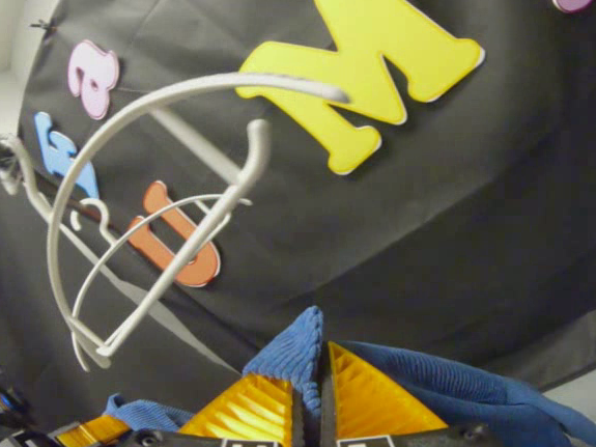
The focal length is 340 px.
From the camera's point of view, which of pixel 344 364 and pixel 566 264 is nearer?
pixel 344 364

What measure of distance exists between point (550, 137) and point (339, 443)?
1.913 feet

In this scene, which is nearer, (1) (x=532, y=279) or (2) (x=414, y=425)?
(2) (x=414, y=425)

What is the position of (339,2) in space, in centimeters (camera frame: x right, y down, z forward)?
(6.3, -40.0, 41.9)

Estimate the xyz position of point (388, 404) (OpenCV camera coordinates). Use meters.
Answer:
(0.028, 0.067, 0.090)

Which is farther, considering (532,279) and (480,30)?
(532,279)

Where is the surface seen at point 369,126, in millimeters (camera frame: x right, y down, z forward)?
(118, -183, 520)

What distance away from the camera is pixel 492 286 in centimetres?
60.0

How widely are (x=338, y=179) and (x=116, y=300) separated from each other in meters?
0.737

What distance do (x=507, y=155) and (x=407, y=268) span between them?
0.313m

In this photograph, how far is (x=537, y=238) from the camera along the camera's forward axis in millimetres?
514

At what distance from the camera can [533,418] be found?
0.323 feet

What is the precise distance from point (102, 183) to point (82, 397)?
0.881m

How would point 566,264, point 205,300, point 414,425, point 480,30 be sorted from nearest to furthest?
point 414,425 → point 480,30 → point 566,264 → point 205,300

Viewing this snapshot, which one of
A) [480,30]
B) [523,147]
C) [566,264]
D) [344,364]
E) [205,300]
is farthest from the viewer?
[205,300]

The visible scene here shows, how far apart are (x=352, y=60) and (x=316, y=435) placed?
0.539 m

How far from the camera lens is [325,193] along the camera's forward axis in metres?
0.612

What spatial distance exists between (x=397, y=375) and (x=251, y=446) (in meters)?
0.081

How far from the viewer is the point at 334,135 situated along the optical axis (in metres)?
0.549

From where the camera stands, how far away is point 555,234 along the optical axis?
1.634ft

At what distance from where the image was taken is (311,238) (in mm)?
669

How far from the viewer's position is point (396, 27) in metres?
0.415

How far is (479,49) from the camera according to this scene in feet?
1.275
